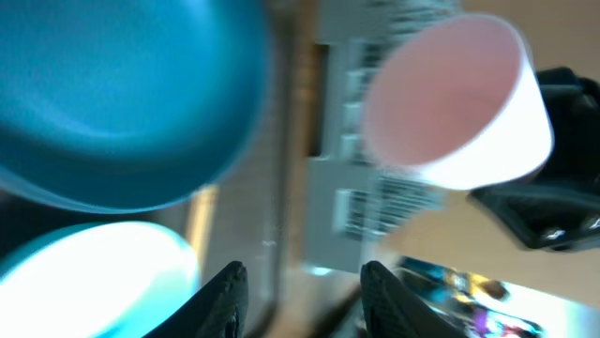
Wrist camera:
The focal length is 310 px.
Along the approach direction, how far is the white cup at pixel (457, 130) past the fingertips?
A: 38 millimetres
B: 56 millimetres
Answer: B
quick check: the white cup at pixel (457, 130) left or right of the tool tip
A: right
B: left
Answer: A
image from the wrist: is it up or down to get on the white cup at pixel (457, 130)
A: up
B: down
Answer: A
